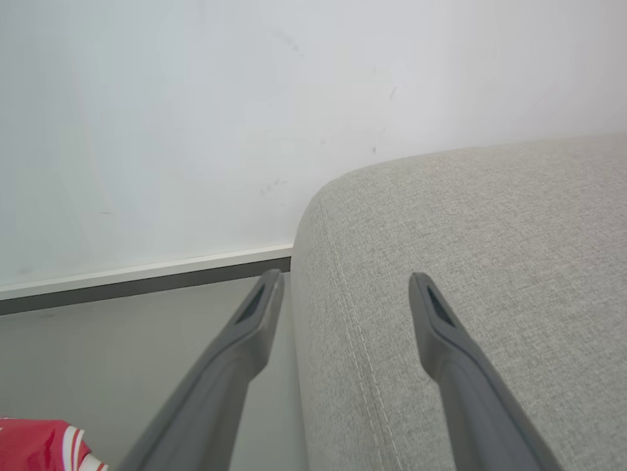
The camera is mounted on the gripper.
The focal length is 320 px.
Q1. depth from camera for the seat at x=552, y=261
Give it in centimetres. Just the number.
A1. 17.0

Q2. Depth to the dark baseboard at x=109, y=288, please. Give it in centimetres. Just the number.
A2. 69.6

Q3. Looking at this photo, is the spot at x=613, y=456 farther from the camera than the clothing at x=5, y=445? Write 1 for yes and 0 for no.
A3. 0

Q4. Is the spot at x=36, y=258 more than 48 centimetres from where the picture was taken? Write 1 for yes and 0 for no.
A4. 1

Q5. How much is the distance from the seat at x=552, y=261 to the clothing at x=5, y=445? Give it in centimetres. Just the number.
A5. 47.1

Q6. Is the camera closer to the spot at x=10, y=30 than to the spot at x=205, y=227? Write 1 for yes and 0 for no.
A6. 1

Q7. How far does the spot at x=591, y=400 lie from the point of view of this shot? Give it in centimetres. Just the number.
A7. 11.1

